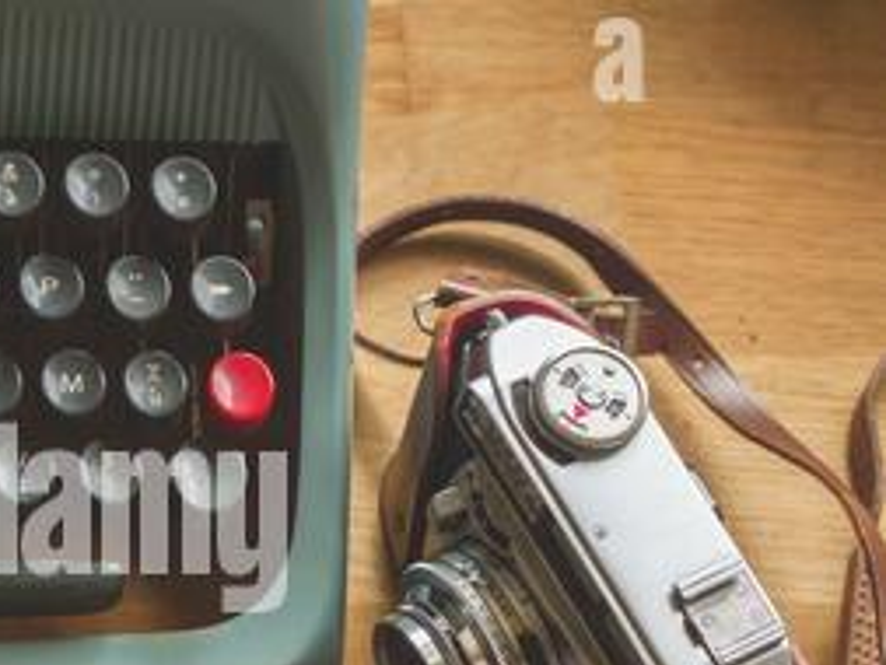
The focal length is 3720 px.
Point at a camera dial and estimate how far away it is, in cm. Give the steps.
Position in the image: (590, 400)
Endpoints: (530, 397), (649, 407)
Span in pixels = √((649 − 530)² + (407 − 397)²) = 119 px
Physical span ≈ 2.4 cm
Distance = focal length × physical span ÷ span in pixels = 3720 × 2.4 ÷ 119 = 75.0 cm
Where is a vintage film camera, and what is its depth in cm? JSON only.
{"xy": [586, 603], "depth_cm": 74.6}
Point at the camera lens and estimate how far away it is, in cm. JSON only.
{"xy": [471, 659], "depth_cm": 76.3}
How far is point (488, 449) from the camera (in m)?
0.76
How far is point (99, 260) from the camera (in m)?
0.82
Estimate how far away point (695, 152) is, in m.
0.87
